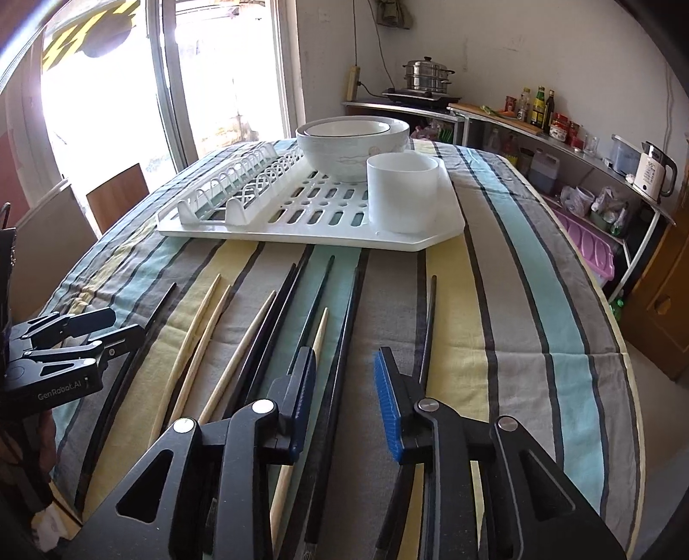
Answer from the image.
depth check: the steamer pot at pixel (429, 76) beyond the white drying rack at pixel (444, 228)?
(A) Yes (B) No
(A) Yes
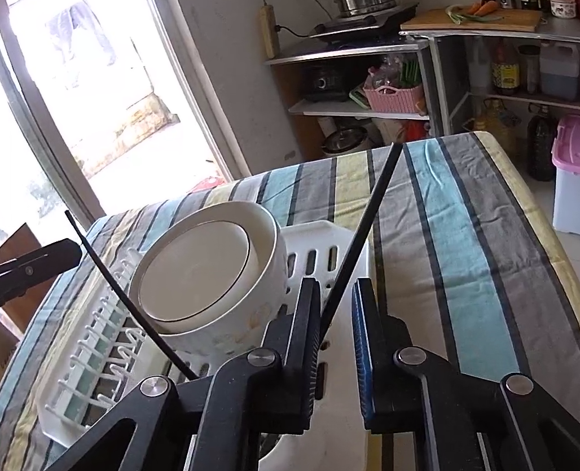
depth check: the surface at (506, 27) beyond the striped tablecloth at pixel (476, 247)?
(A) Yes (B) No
(A) Yes
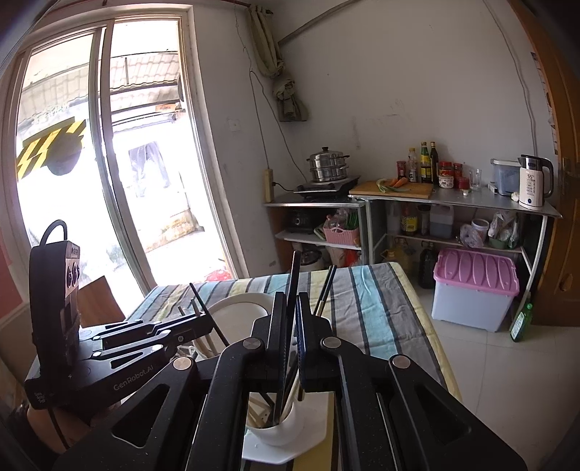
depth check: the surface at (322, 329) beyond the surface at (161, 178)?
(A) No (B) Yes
(A) No
